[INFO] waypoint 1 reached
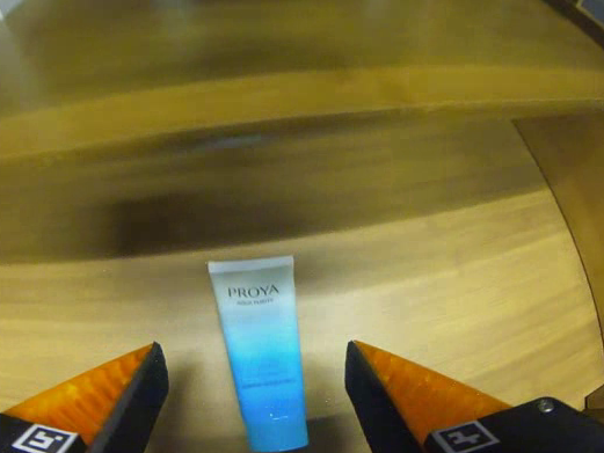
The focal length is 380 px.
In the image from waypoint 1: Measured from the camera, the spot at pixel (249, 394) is 169 millimeters away.
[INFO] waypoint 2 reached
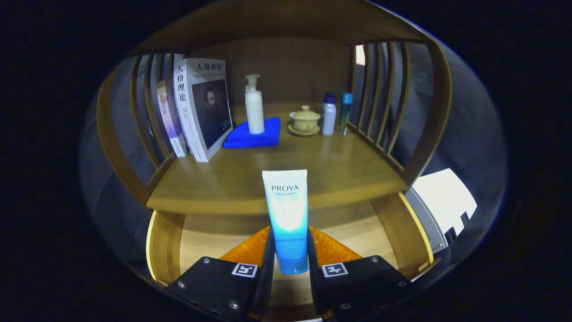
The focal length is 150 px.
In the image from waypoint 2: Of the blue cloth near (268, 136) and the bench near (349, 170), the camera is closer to the bench.
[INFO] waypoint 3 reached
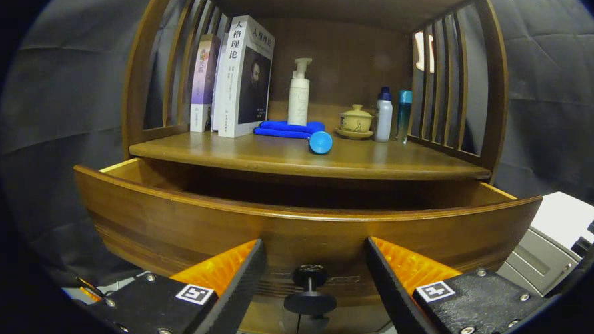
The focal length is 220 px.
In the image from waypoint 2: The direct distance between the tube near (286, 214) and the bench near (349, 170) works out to 196 millimeters.
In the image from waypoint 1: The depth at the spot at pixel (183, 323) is 201 millimeters.
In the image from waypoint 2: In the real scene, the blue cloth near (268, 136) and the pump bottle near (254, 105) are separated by 97 millimeters, point to point.
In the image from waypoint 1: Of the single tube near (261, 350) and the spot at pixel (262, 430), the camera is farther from the single tube near (261, 350).
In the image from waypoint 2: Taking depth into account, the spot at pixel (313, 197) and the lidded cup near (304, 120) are 221 millimeters apart.
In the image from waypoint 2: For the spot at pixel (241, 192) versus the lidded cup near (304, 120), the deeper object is the lidded cup near (304, 120).
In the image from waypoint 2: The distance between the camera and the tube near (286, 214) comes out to 118 millimeters.
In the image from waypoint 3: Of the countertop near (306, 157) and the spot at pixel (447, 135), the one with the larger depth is the spot at pixel (447, 135).
